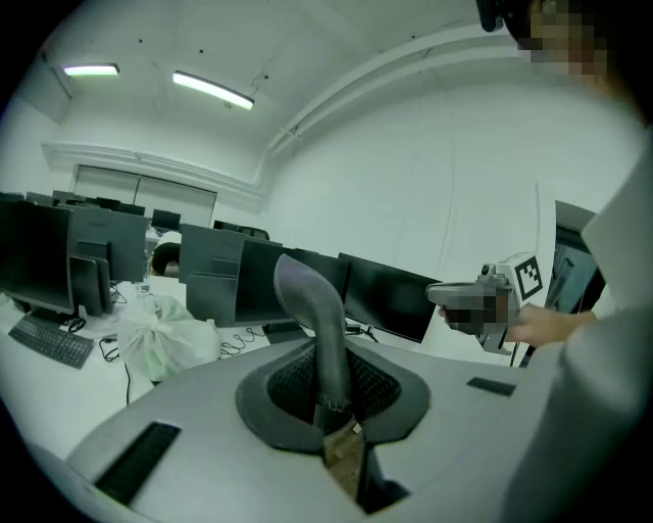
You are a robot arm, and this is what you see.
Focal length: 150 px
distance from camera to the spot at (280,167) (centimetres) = 295.4
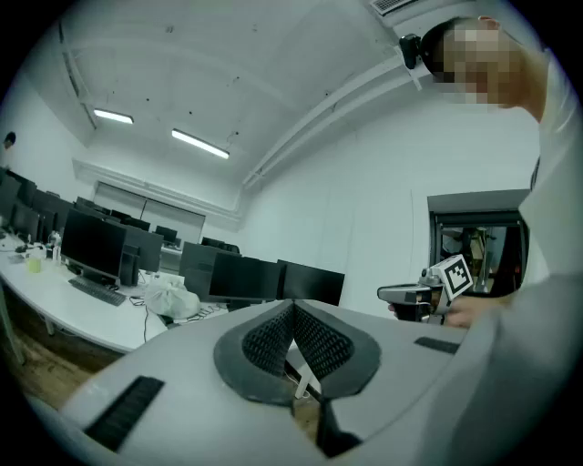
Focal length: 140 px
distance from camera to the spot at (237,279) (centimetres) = 94.4
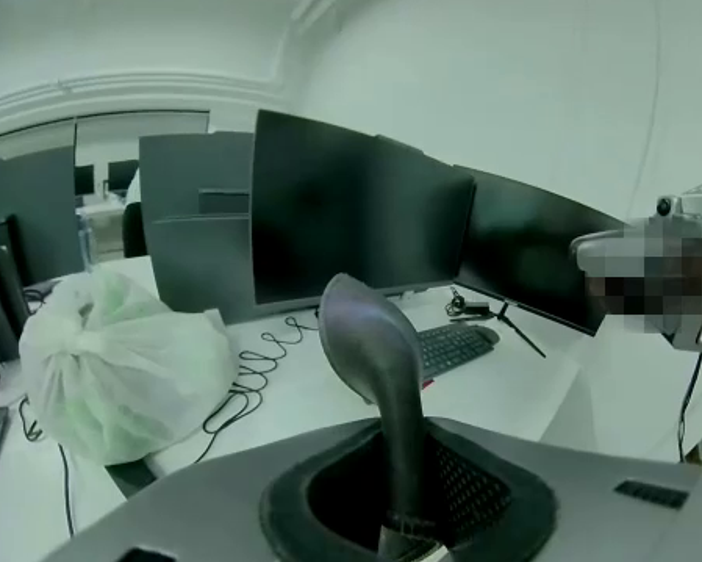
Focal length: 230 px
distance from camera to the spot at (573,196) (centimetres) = 56.3
